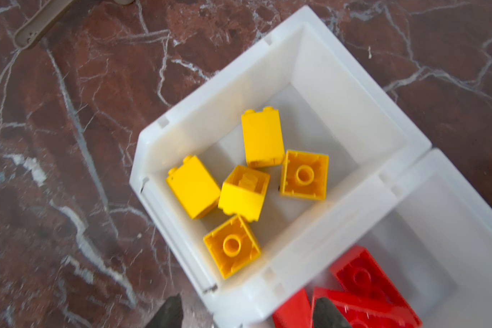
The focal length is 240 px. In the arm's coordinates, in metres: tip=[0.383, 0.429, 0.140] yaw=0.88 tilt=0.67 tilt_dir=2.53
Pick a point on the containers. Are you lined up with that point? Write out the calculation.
Containers: at (338, 74)
Going straight down, the gripper lands at: (252, 278)
Offset right in the image ≈ 0.059 m
Offset up in the image ≈ 0.123 m
Image right, in the arm's axes = (cos(yaw), sin(yaw)) = (cos(0.88), sin(0.88)) = (0.637, 0.771)
Image up, in the arm's axes = (-sin(yaw), cos(yaw)) = (-0.771, 0.637)
Move = offset right × image right + offset up × image up = 0.059 × (0.637, 0.771) + 0.123 × (-0.771, 0.637) = (-0.057, 0.124) m
Target = tip + move = (0.383, 0.429) + (-0.057, 0.124) = (0.326, 0.553) m
Length of the move = √((-0.057)² + 0.124²) = 0.136 m
Lined up (within 0.02 m)? 0.136 ≥ 0.02, so no
